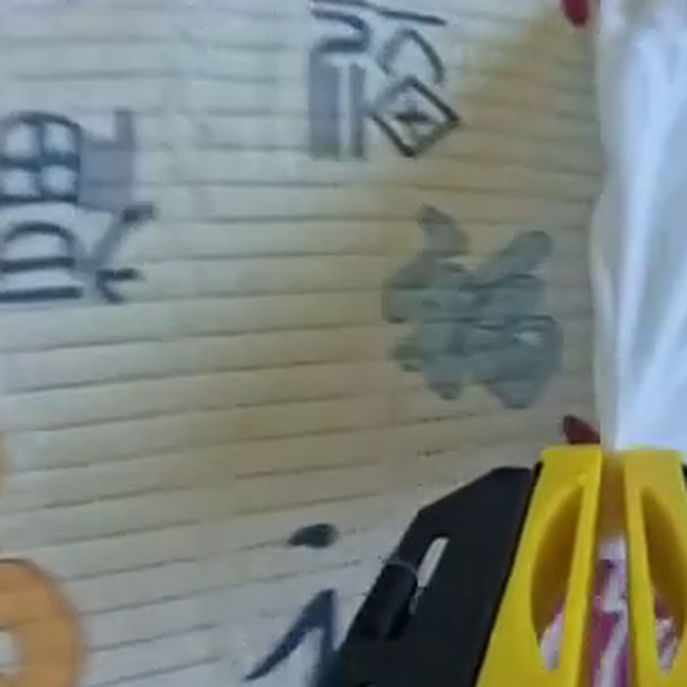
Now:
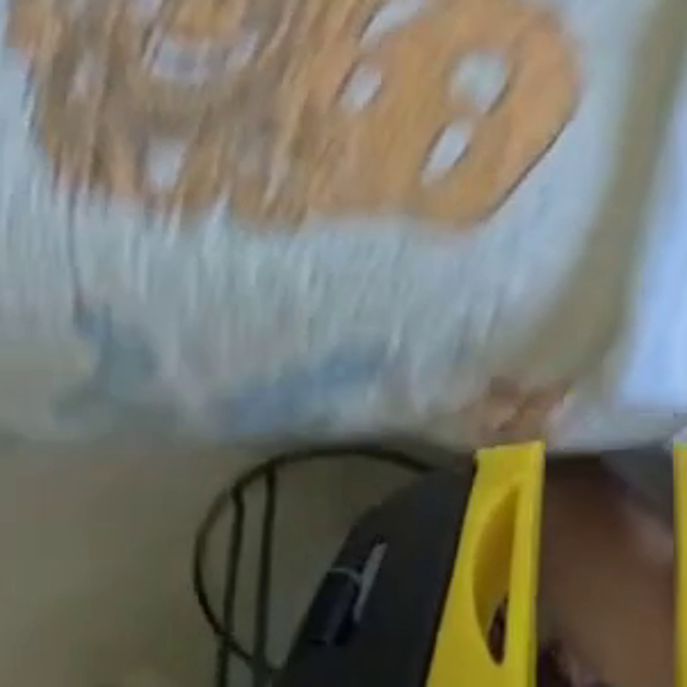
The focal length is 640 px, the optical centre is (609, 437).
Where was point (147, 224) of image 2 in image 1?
out of view
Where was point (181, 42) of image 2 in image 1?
out of view
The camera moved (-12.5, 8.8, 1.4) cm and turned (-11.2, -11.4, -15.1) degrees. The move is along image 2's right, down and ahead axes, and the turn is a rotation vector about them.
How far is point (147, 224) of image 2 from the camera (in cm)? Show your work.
Match in image 1: out of view, so can't triangulate
Estimated depth ~ 14.3 cm
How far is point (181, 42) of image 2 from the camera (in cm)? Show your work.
Match in image 1: out of view, so can't triangulate
Estimated depth ~ 12.3 cm
